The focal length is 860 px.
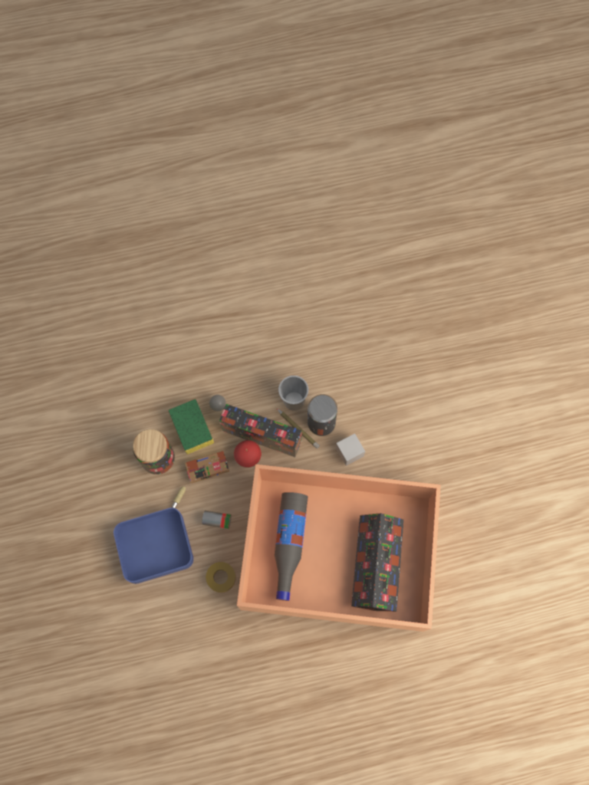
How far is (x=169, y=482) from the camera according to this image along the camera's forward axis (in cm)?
198.4

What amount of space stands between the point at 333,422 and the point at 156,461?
1.312ft

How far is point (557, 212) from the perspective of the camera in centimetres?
219.5

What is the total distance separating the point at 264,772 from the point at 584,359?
1.18 meters

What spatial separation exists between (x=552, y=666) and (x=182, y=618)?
31.67 inches

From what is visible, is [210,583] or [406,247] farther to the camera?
[406,247]

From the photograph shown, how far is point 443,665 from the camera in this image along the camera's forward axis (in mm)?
1854

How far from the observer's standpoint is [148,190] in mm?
2226

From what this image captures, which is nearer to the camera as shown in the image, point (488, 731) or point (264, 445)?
point (488, 731)

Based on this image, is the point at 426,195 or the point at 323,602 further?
the point at 426,195

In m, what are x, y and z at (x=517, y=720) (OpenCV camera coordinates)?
(0.468, 0.689, 1.818)

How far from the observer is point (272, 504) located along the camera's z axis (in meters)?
1.96

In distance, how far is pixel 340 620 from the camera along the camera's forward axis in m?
1.85

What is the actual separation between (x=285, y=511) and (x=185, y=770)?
57.1 centimetres

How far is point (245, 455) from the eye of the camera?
1944 millimetres

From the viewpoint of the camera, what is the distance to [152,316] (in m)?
2.11

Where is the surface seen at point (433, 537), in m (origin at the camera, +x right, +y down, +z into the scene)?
(0.293, 0.306, 1.820)
